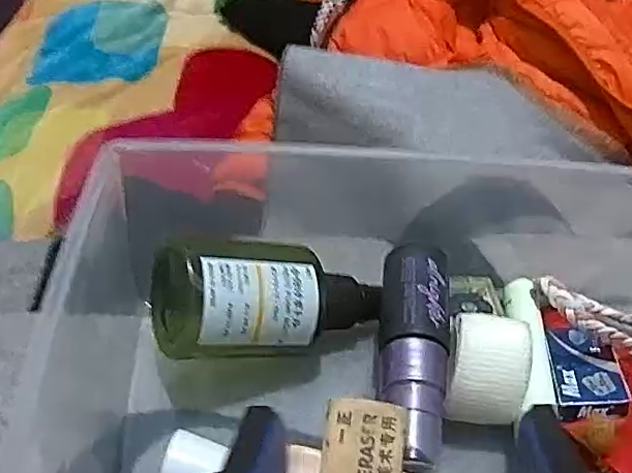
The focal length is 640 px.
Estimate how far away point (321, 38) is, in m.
0.492
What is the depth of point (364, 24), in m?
0.480
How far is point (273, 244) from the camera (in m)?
0.217
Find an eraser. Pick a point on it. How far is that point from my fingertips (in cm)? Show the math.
Where the fingertips would meet: pixel (403, 427), depth ≈ 13.1 cm
Eraser: pixel (362, 467), depth ≈ 17.9 cm
Forward = object depth - fingertip depth = 17.9 - 13.1 = 4.8 cm
Right of the fingertips ≈ -1.2 cm
Down from the fingertips ≈ 2.5 cm
Total distance = √(forward² + right² + down²) = √(4.8² + (-1.2)² + 2.5²) = 5.5 cm
